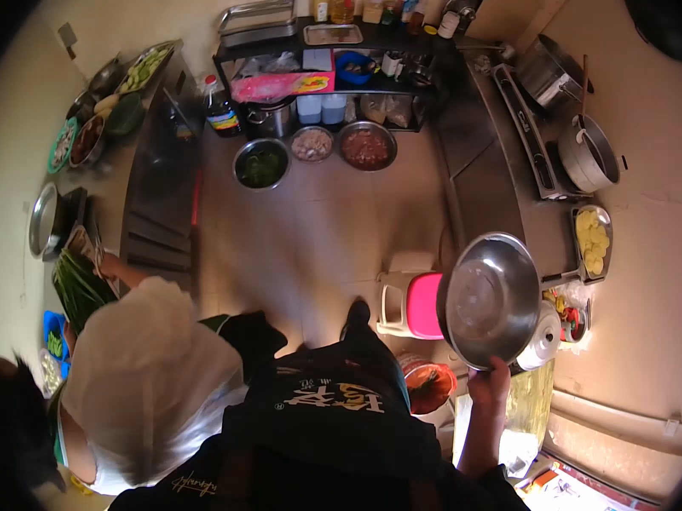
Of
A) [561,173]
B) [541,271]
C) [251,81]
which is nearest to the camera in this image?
[561,173]

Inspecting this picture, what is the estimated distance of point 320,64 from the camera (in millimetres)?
1041

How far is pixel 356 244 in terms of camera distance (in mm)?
1558

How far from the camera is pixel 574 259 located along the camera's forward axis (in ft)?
2.692

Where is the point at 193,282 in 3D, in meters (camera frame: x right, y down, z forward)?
(-0.857, 0.160, 1.345)

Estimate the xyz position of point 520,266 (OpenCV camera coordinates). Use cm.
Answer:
(36.9, 2.4, 44.7)

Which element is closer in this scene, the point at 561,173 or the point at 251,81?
the point at 561,173

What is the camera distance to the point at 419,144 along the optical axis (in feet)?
5.266

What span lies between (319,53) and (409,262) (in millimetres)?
1302

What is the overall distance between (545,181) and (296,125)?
4.738 feet

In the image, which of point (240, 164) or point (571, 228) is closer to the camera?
point (571, 228)

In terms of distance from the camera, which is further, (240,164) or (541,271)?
(240,164)

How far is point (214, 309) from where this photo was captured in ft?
4.634

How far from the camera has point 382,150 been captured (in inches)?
62.69

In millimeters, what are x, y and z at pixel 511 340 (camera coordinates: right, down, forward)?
(328, 166, 408)

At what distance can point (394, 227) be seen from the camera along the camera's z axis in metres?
1.561

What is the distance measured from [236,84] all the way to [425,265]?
1.438 m

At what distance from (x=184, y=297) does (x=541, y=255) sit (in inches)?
49.10

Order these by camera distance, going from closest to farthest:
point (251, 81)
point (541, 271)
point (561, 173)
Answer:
point (561, 173), point (541, 271), point (251, 81)

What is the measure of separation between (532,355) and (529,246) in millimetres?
464

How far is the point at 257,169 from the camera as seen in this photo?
1.487 metres

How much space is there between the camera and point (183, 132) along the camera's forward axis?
1.231 m

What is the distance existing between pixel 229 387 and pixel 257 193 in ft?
3.867
